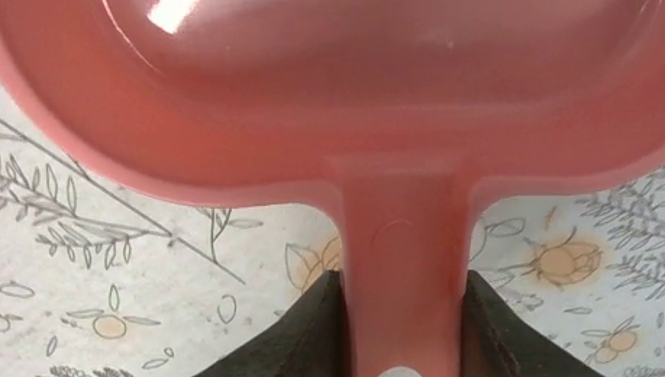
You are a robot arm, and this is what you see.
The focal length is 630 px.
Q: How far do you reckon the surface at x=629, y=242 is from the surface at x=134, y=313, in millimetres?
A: Around 145 mm
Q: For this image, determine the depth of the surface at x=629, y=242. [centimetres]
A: Around 17.6 cm
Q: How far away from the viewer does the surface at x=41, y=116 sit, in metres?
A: Around 0.112 m
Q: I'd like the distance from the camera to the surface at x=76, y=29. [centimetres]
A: Around 12.5 cm
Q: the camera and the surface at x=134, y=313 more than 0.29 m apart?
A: No
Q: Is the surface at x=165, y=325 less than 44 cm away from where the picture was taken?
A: Yes
